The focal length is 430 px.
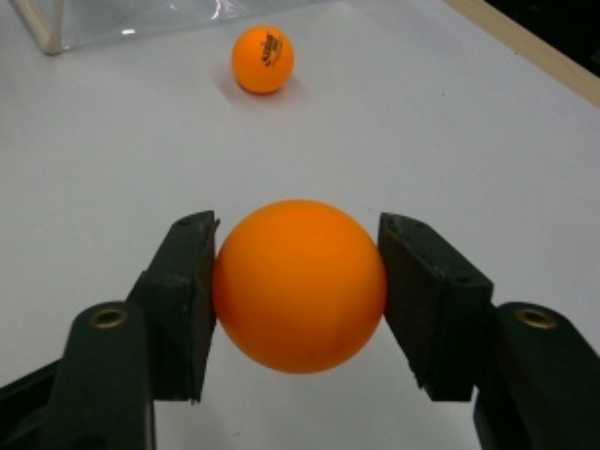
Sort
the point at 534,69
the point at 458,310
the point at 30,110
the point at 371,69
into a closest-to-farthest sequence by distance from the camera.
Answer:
the point at 458,310, the point at 30,110, the point at 371,69, the point at 534,69

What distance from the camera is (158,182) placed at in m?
0.218

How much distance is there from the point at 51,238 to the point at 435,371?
0.178 m

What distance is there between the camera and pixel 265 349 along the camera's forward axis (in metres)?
0.083

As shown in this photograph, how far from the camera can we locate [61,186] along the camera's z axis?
0.667 ft

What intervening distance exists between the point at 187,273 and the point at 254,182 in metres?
0.163

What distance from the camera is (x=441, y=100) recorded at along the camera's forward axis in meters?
0.313

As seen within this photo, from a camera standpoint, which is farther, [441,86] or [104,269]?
[441,86]

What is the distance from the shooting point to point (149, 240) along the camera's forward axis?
0.197m

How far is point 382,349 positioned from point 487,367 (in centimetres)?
12.5

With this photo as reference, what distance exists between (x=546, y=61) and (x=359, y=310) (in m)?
0.438

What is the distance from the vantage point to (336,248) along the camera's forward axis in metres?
0.084

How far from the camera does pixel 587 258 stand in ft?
0.830

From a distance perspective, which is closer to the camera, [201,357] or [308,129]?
[201,357]

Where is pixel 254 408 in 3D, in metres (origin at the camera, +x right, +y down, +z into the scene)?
(-0.018, 0.072, 0.166)

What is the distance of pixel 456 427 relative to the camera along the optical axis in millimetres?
181

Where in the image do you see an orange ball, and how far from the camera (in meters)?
(299, 285), 0.080 meters

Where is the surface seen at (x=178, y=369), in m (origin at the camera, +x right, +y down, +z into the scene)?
(-0.021, 0.025, 0.072)
